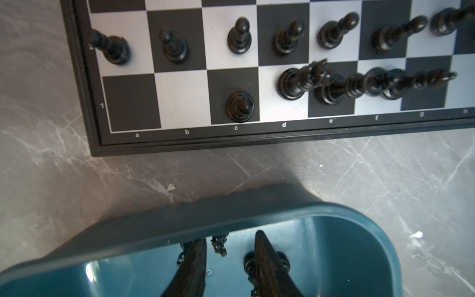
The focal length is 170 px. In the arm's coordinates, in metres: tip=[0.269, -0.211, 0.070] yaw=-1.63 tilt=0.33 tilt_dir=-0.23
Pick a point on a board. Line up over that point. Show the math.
Board: pixel (154, 103)
Going straight down, the gripper lands at: (226, 196)
Offset right in the image: about -0.052 m
Offset up in the image: about 0.075 m
Image right, in the arm's axes = (cos(yaw), sin(yaw)) = (cos(-1.63), sin(-1.63)) = (-0.059, -0.998)
Image up, in the arm's axes = (-sin(yaw), cos(yaw)) = (0.998, -0.059)
Move = offset right * image right + offset up * image up = -0.052 * (-0.059, -0.998) + 0.075 * (0.998, -0.059) = (0.078, 0.047) m
Target = tip + move = (0.269, -0.211) + (0.078, 0.047) = (0.347, -0.164) m
Length of the move = sqrt(0.078^2 + 0.047^2) = 0.091 m
Lined up before moving (within 0.02 m)? 0.091 >= 0.02, so no
